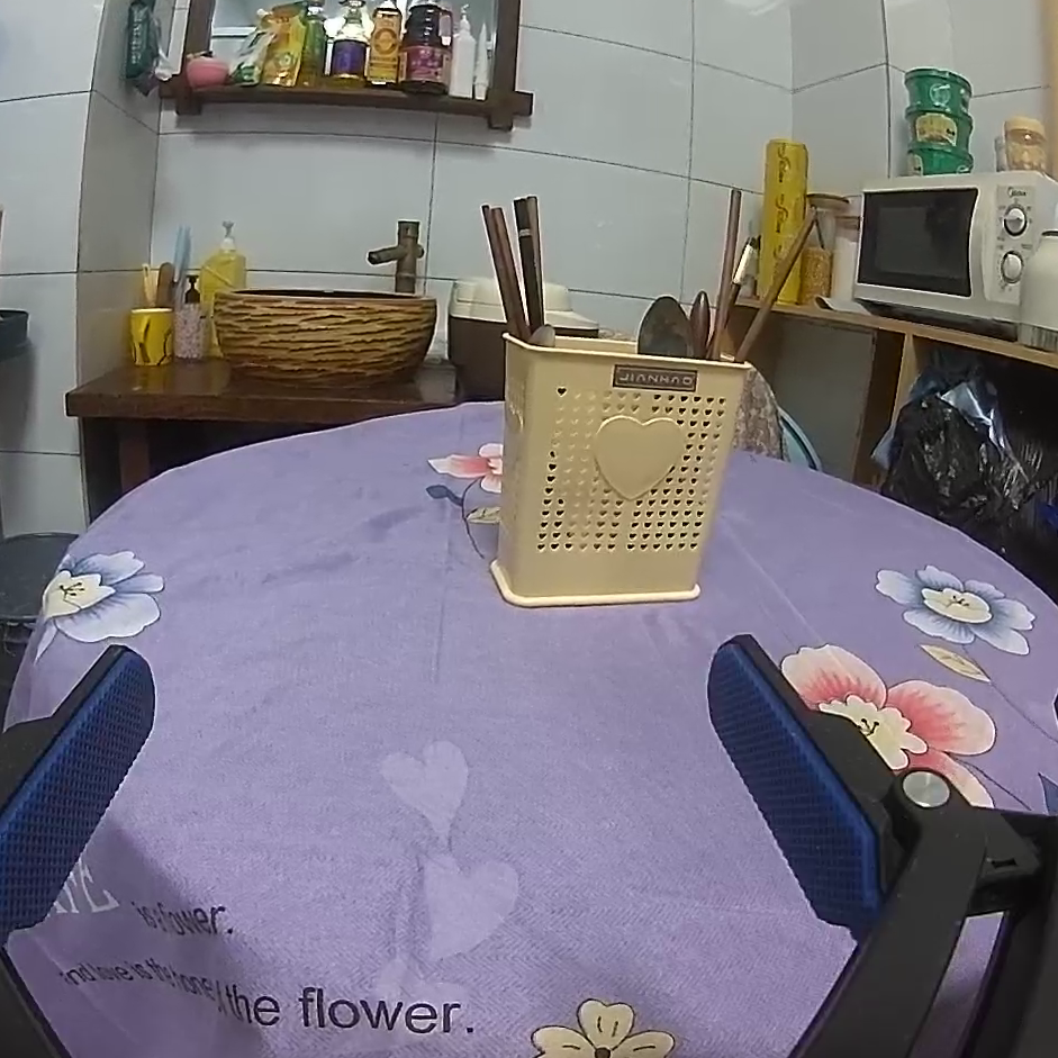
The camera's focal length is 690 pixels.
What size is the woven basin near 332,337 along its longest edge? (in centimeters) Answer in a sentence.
A ruler laid along the woven basin near 332,337 would read about 34.4 centimeters.
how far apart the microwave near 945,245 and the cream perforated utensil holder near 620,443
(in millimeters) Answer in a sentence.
Between the microwave near 945,245 and the cream perforated utensil holder near 620,443, the distance is 962 millimeters.
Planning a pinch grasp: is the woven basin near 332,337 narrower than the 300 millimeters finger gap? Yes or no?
Yes
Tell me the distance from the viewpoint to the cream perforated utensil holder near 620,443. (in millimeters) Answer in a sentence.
The distance between the lens and the cream perforated utensil holder near 620,443 is 379 millimeters.
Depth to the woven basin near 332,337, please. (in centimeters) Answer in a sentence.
The z-distance from the camera to the woven basin near 332,337 is 101.3 centimeters.
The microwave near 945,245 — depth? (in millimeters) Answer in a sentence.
The microwave near 945,245 lies at roughly 880 millimeters from the camera.
